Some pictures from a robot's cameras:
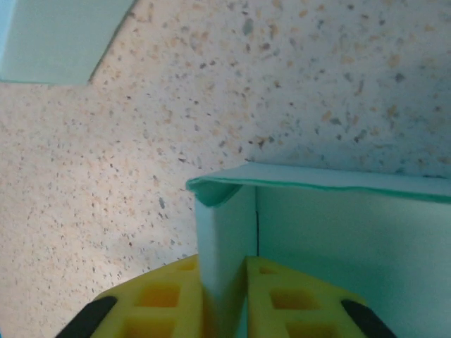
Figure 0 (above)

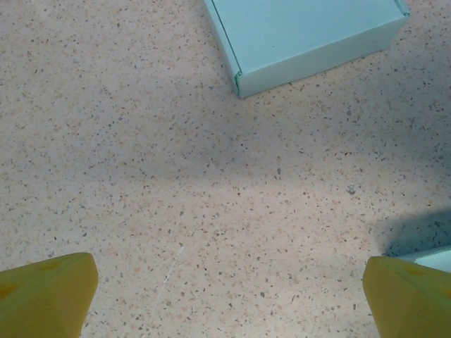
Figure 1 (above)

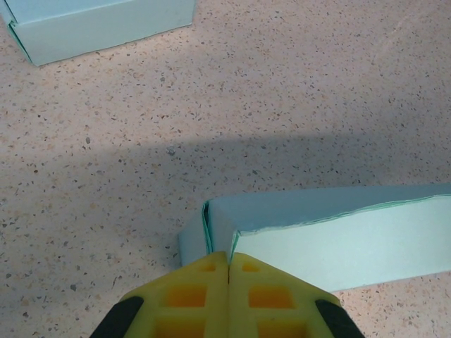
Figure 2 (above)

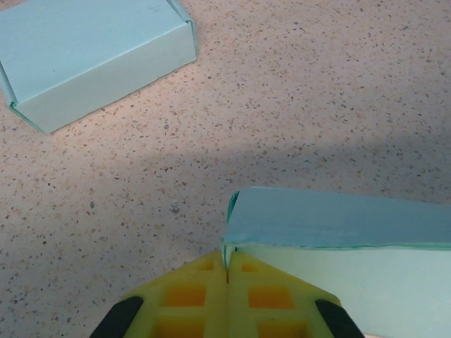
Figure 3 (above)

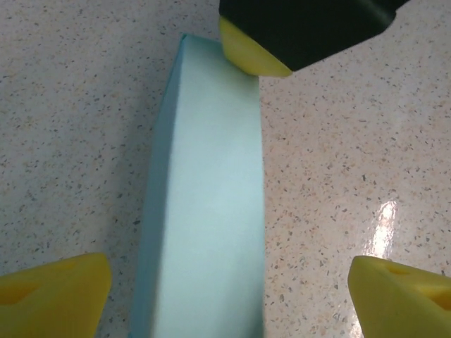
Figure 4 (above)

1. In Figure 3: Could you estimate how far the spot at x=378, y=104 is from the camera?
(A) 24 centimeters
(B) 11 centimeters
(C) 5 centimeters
A
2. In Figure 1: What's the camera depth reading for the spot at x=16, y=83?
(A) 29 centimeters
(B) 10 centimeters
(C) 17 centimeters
A
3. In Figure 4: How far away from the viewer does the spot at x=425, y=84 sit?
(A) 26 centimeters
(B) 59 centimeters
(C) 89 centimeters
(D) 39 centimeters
A
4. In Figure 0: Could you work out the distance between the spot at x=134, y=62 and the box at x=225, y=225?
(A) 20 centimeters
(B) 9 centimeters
B
